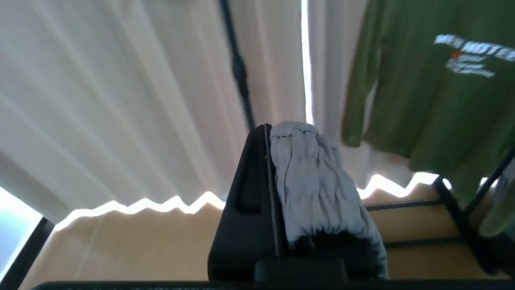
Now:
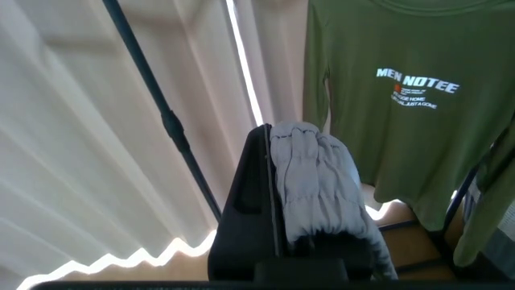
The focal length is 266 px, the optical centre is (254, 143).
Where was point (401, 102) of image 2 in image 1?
[456, 70]
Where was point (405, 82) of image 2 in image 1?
[463, 49]
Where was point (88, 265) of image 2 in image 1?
[127, 206]
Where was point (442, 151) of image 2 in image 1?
[489, 122]
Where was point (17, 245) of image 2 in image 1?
[72, 178]
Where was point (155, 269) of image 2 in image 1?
[186, 216]
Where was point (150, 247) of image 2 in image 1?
[185, 195]
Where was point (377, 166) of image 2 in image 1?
[417, 136]
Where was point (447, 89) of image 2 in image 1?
[508, 57]
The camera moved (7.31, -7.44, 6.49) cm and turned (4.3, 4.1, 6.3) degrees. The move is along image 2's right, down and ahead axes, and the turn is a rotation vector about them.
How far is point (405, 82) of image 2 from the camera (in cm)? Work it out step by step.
Match in image 1: (463, 49)
Lens distortion: small
Corrected for the turn = (463, 49) rotated by (-4.3, -4.1, -6.3) degrees = (420, 55)
Parallax in y = 55 - 82 = -27 px
Pixels from centre = 55 - 143 = -88 px
Depth = (focal length · move down - pixels from centre · move ahead) / parallax = (266 · (-7.44) - (-88) · 6.49) / (-27) = (-1979.04 - (-571.12)) / (-27) = -1407.92 / (-27) = 52.1 cm
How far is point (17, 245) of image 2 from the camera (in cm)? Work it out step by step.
Match in image 1: (72, 178)
Lens distortion: small
Corrected for the turn = (72, 178) rotated by (-4.3, -4.1, -6.3) degrees = (46, 223)
Parallax in x = 46 - 17 = 29 px
Pixels from centre = 46 - 254 = -208 px
Depth = (focal length · move right - pixels from centre · move ahead) / parallax = (266 · 7.31 - (-208) · 6.49) / 29 = (1944.46 - (-1349.92)) / 29 = 3294.38 / 29 = 113.6 cm
